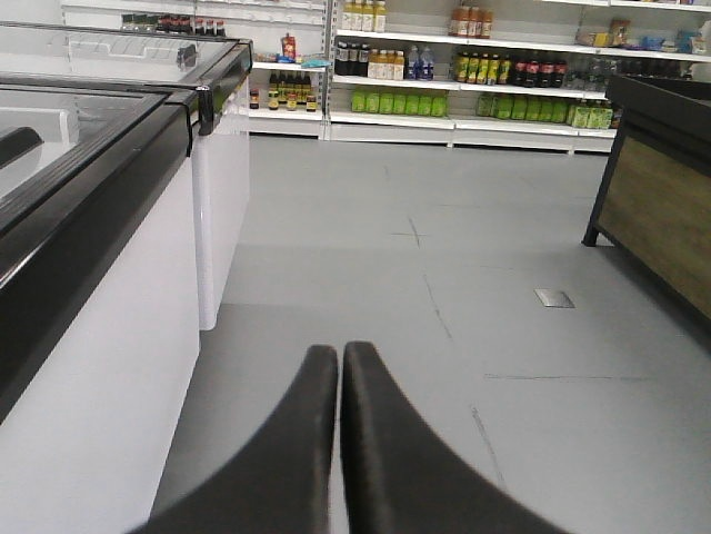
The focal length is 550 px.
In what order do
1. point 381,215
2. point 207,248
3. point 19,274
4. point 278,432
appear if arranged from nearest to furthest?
point 278,432 < point 19,274 < point 207,248 < point 381,215

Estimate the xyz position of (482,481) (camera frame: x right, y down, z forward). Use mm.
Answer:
(17, 29, 68)

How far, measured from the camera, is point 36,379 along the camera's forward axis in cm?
39.8

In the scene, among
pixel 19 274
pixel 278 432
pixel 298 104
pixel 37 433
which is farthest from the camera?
pixel 298 104

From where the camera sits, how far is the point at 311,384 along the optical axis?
0.10 meters

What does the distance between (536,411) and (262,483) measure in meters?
1.58

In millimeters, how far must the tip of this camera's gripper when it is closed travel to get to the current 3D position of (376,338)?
1642

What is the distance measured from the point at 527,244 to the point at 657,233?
55.9 cm

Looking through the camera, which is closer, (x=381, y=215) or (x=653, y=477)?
(x=653, y=477)

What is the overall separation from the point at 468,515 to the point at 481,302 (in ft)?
6.56

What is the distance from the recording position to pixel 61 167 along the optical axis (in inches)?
20.95

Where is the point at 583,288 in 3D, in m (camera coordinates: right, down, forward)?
(0.938, 0.177, 2.142)

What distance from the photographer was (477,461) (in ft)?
4.31

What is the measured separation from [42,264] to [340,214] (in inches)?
90.43

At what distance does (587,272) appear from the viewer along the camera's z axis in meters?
2.27

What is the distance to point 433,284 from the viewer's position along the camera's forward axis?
6.853 feet

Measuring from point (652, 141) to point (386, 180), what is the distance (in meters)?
1.41

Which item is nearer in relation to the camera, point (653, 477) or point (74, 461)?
point (74, 461)

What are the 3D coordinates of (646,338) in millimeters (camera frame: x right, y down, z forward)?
(1015, 319, 1848)

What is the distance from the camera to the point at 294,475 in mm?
69

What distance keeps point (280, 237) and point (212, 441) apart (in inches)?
46.17

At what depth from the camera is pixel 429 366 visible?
1628 mm

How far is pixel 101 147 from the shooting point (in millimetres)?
604

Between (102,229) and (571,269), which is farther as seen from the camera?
(571,269)

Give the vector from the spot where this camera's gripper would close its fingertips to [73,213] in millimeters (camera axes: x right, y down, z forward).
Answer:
(-211, -54, 315)

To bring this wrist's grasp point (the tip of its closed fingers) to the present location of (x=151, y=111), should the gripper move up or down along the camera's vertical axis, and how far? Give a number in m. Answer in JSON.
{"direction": "up", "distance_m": 0.219}

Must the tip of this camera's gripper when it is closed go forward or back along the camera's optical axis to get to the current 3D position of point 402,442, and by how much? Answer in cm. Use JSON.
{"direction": "back", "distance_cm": 4.2}
